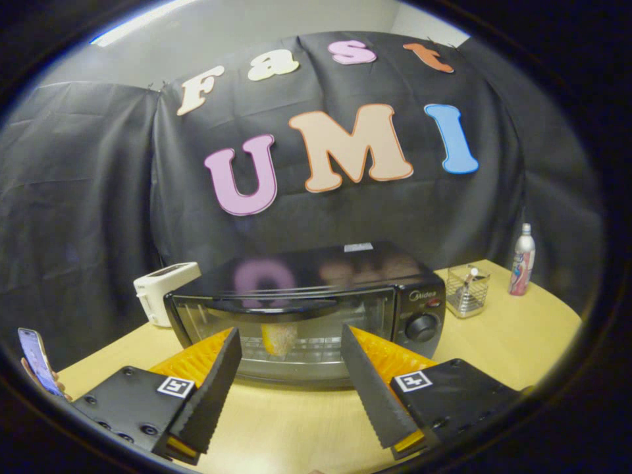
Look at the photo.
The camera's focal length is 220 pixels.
Range to the round knob at pixel x=422, y=326, in centimeters? Write numbers in words.
Answer:
Eighteen centimetres.
Which has the lower depth value, point x=440, y=271 or the black toaster oven at pixel x=320, y=303?
Answer:
The black toaster oven at pixel x=320, y=303.
If I drew a straight line from the black toaster oven at pixel x=320, y=303 to the round knob at pixel x=422, y=326, how long would it be, in centimeters? Write numbers in words.
Answer:
Eleven centimetres.
Range to point x=138, y=206, in centimeters? Write numbers in words.
Answer:
Seventy centimetres.
